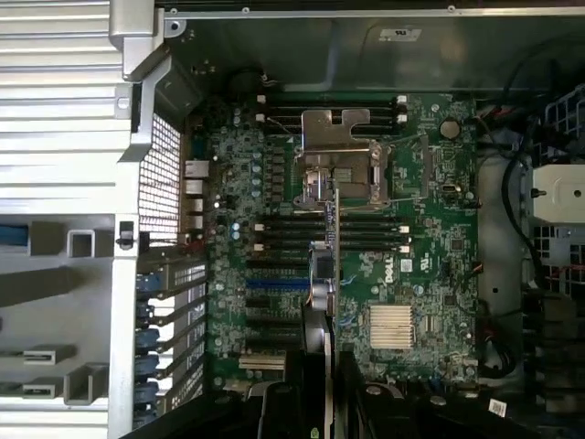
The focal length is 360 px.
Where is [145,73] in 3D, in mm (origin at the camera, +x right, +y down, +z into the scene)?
(-105, -108, 257)

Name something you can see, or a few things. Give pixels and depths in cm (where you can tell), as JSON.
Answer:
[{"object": "heatsink", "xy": [396, 326], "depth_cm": 36.5}, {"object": "gpu", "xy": [331, 242]}]

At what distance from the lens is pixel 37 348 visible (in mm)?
385

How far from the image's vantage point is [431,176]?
382 millimetres

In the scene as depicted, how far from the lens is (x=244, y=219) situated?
38.7cm

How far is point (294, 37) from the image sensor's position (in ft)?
0.923

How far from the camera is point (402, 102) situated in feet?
1.219

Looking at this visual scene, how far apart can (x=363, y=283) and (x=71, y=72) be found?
16.43 inches

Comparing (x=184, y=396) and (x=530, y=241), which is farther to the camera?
(x=530, y=241)

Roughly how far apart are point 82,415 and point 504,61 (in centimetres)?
56.3

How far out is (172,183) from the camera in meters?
0.335

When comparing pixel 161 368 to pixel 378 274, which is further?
pixel 378 274

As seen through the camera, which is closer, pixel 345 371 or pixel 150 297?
pixel 345 371

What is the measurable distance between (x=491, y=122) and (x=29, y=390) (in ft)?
1.880

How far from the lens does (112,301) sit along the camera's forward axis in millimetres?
238

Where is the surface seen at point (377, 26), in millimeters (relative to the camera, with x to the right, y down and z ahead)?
(65, -148, 268)

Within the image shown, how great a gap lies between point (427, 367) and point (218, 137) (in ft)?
1.079

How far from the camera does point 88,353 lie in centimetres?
39.9
